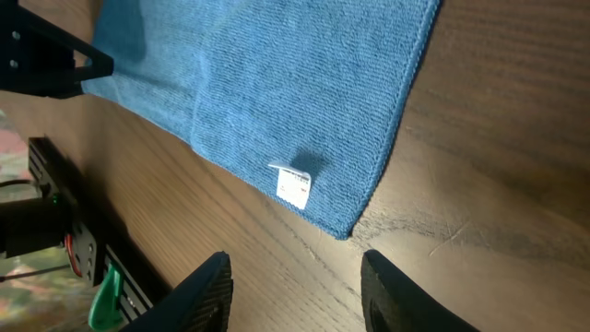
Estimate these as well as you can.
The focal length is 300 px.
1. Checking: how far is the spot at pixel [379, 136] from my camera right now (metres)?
0.144 m
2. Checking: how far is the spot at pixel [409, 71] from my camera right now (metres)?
0.132 m
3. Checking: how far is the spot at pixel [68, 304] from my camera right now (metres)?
1.279 m
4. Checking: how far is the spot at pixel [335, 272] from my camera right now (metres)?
0.169 m
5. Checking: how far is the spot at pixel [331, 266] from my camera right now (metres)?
0.170 m
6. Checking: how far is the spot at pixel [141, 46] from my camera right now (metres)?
0.262 m
